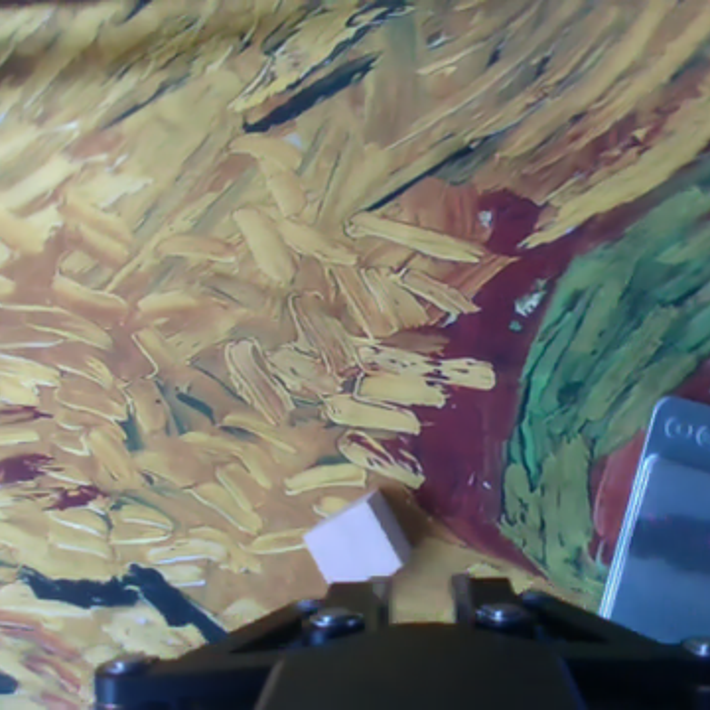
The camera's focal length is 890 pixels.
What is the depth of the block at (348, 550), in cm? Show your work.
Physical size ≈ 3.5 cm
Edges: (318, 567), (398, 524)
Apparent size = √((398 − 318)² + (567 − 524)²) = 91 px
Distance = focal length × physical size ÷ apparent size = 890 × 3.5 ÷ 91 = 34.2 cm
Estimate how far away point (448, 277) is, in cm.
37.3
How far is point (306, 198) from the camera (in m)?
0.378
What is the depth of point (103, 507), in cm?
38.8
